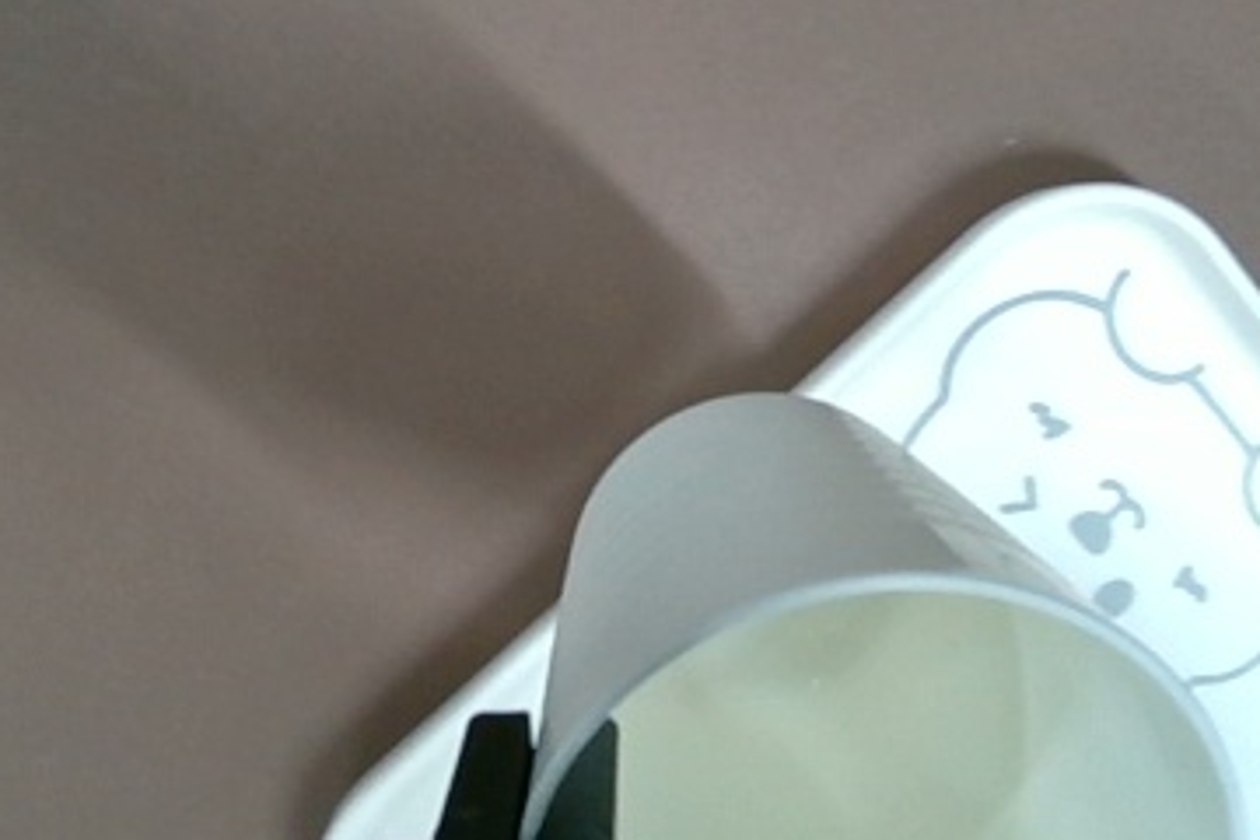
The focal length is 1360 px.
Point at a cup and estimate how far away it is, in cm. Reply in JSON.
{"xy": [873, 708], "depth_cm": 20.7}
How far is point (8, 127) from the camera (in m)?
0.23
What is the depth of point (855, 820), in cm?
19.2
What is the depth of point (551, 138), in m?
0.24
